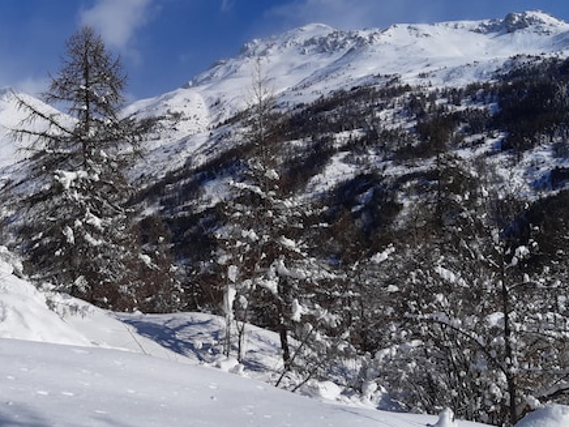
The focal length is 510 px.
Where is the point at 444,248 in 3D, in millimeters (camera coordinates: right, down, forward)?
(3337, 731, 11175)

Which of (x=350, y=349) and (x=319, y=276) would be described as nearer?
(x=350, y=349)

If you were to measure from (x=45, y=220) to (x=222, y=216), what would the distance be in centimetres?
512

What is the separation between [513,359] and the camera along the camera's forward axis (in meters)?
8.68

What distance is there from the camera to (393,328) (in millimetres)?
11728

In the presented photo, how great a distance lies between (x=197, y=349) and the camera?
1267 centimetres

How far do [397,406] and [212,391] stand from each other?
22.6 ft

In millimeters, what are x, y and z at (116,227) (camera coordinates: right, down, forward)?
(-5095, 437, 15285)

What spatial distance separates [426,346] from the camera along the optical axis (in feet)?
33.6

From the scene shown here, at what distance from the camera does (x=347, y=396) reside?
7917mm

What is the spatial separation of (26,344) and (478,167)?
47.3ft

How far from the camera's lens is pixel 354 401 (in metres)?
6.93

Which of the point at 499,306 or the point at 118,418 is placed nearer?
the point at 118,418

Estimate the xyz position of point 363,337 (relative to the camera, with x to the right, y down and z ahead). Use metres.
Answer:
(2.06, 3.28, 13.99)

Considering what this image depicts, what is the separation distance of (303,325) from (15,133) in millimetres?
9862

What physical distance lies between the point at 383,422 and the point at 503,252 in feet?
18.7

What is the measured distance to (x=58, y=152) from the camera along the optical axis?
1453 cm

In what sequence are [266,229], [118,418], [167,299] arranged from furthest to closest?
[167,299] > [266,229] > [118,418]

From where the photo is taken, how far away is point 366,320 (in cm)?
1327

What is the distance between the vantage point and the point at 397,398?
10.7m

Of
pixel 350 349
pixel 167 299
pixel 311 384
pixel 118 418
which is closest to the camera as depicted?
pixel 118 418

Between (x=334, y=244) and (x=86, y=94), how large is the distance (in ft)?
28.2

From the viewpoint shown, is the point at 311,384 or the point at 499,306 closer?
the point at 311,384
